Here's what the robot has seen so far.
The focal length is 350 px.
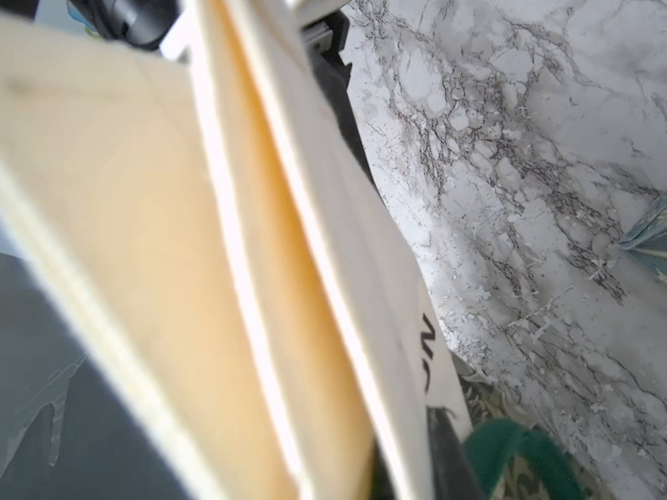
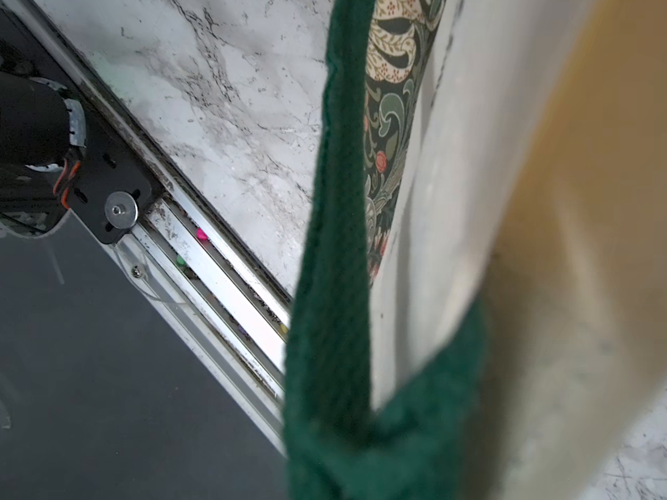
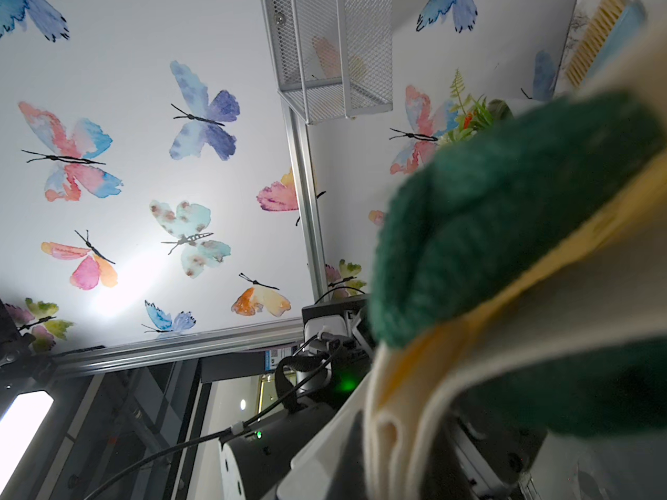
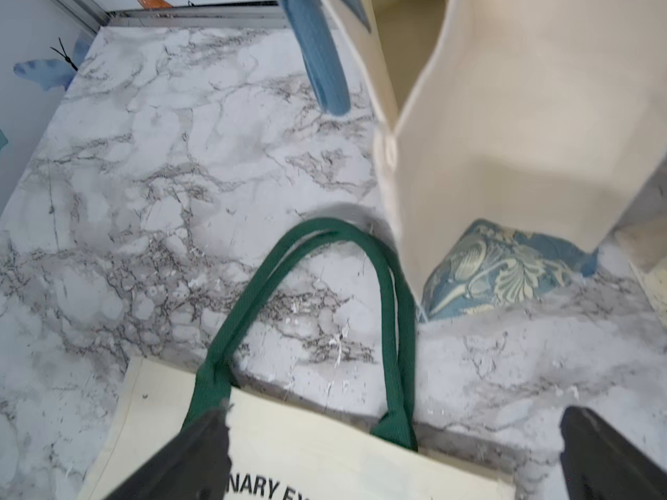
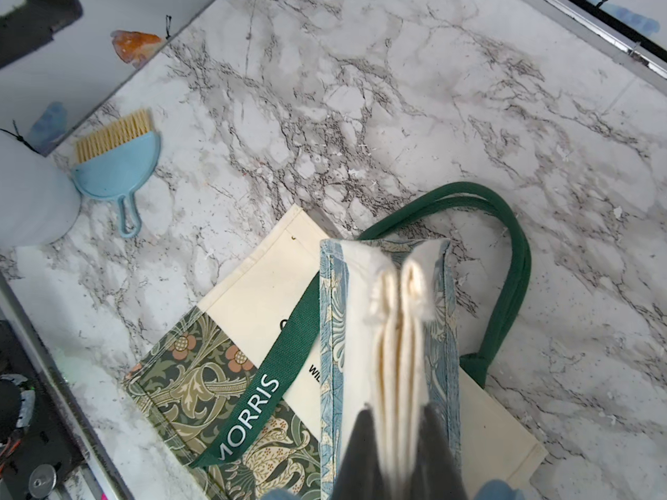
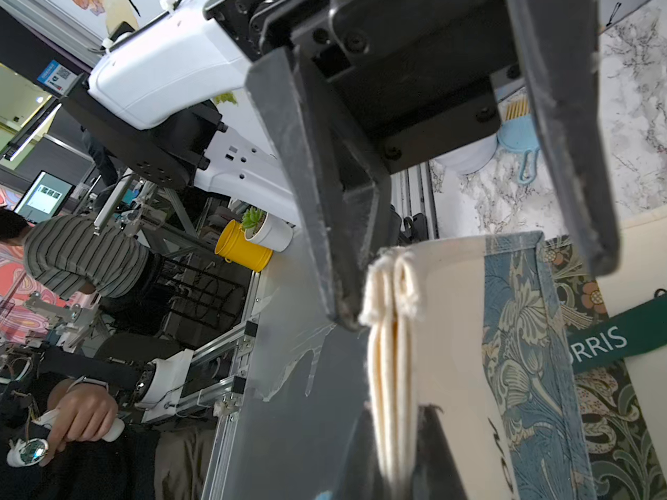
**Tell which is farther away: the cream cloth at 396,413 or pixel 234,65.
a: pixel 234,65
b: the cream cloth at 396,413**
a: pixel 234,65

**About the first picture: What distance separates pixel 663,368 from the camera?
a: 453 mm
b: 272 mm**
b: 272 mm

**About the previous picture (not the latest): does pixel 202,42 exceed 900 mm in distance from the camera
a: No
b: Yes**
a: No

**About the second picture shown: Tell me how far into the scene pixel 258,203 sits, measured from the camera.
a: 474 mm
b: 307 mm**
b: 307 mm

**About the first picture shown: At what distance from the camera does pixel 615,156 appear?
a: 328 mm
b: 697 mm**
a: 328 mm

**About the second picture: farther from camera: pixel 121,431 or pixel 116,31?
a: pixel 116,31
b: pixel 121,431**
b: pixel 121,431

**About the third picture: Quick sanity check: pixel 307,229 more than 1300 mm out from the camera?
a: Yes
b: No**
b: No

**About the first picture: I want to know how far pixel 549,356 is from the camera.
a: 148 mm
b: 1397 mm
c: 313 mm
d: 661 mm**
c: 313 mm

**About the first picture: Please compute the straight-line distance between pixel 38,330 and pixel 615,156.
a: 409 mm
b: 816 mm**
b: 816 mm

